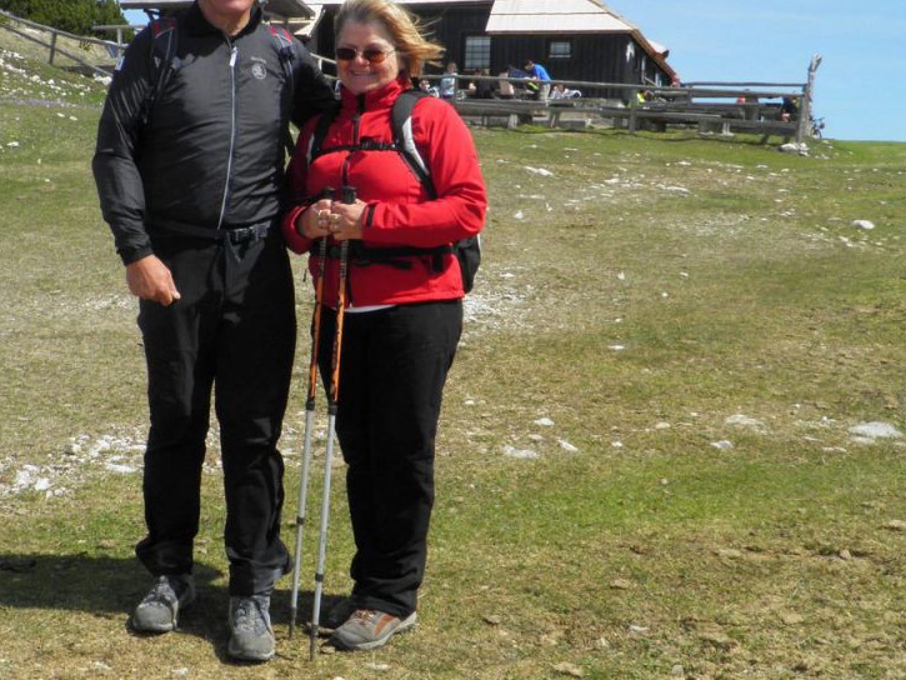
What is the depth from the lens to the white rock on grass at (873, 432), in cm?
676.2
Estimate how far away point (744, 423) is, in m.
6.98
